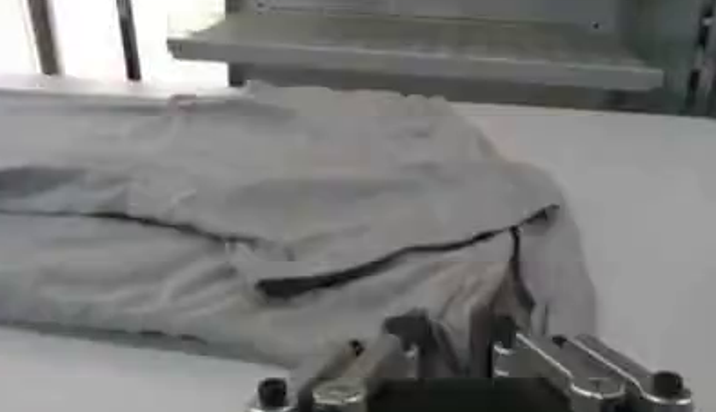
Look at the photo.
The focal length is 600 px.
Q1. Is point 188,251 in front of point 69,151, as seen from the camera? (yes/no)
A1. Yes

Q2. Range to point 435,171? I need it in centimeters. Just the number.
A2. 37.1

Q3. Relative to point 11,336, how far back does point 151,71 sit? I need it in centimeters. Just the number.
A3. 157.9

